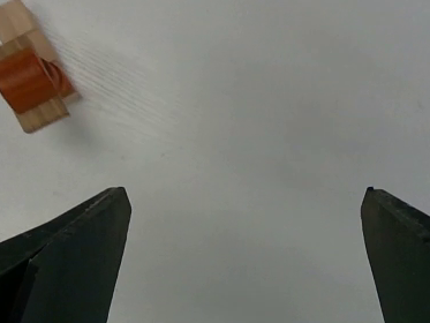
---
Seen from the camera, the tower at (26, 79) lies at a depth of 29.0 cm.
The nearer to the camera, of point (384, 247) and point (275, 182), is point (384, 247).
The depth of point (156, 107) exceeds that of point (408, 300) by 31.2 cm.
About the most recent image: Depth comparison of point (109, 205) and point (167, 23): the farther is point (167, 23).
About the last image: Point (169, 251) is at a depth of 41.9 cm.
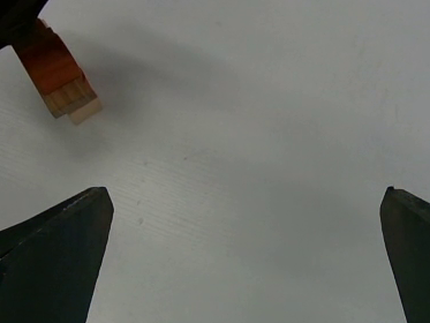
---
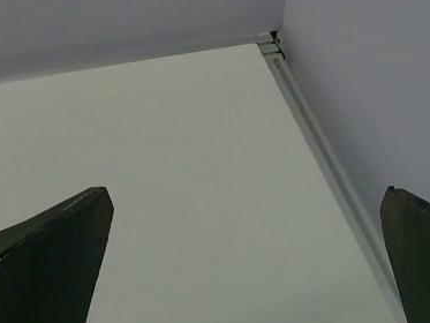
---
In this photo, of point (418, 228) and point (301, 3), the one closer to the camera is point (418, 228).
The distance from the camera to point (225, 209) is 57.3 cm.
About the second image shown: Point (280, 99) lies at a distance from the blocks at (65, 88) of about 20.5 cm.
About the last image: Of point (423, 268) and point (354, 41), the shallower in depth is point (423, 268).
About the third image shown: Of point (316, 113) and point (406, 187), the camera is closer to point (406, 187).
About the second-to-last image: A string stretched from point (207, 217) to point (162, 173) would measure 5.6 cm.
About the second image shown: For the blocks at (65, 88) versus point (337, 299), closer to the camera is the blocks at (65, 88).
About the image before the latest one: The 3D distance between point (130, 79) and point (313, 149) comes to 18.3 cm.
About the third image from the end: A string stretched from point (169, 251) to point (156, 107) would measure 13.1 cm.
